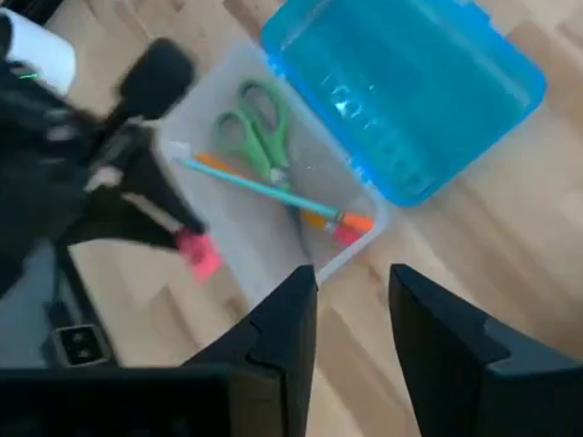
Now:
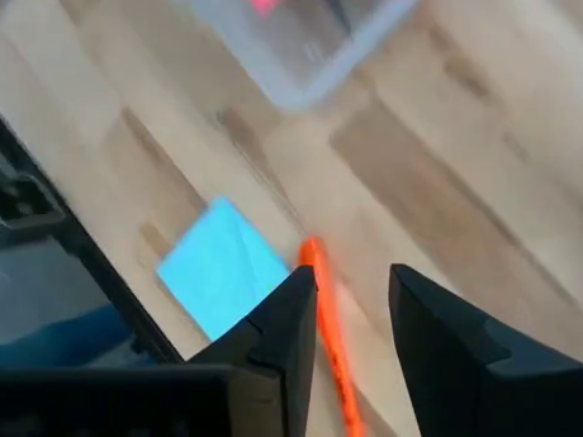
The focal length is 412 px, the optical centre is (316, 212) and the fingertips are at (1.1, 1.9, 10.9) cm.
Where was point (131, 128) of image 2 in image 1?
[167, 301]
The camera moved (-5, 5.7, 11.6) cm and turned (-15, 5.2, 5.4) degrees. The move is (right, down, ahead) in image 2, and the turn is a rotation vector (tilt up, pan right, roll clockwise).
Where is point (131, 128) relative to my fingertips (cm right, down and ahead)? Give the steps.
Match in image 1: (167, 301)
Lens distortion: small
With the camera's turn undone = (167, 301) rotated by (15, -5.2, -5.4) degrees = (132, 209)
Parallax in y = 209 − 128 = 81 px
Pixels from centre = 209 − 212 = -3 px
Depth = (focal length × move down − pixels from centre × move ahead) / parallax = (412 × 5.7 − (-3) × 11.6) / 81 = (2348.4 − (-34.8)) / 81 = 2383.2 / 81 = 29.4 cm
Right of the camera = (x − centre x) × depth / focal length = (131 − 316) × 29.4 / 412 = -13.2 cm
Down from the camera = (y − centre y) × depth / focal length = (128 − 212) × 29.4 / 412 = -6.0 cm
From the fingertips = (right, down, depth) − fingertips = (-13.2, -6.0, 29.4) − (1.1, 1.9, 10.9) = (-14.3, -7.9, 18.5) cm
If I closed now, would that point be between the fingertips? no
